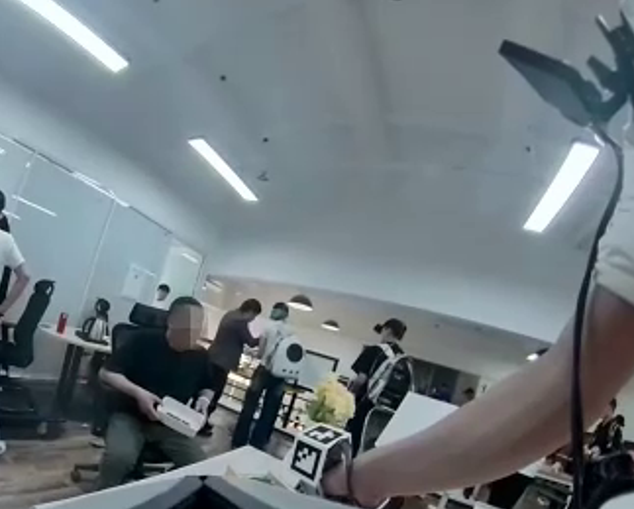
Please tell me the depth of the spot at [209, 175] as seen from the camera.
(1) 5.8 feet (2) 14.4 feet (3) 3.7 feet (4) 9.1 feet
2
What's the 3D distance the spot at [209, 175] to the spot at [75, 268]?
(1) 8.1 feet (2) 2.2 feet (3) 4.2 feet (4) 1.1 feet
1
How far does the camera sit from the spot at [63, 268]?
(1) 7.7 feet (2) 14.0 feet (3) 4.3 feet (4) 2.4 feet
1
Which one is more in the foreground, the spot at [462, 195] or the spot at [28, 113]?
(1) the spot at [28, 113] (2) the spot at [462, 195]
1
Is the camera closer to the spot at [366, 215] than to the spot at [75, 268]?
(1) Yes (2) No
2
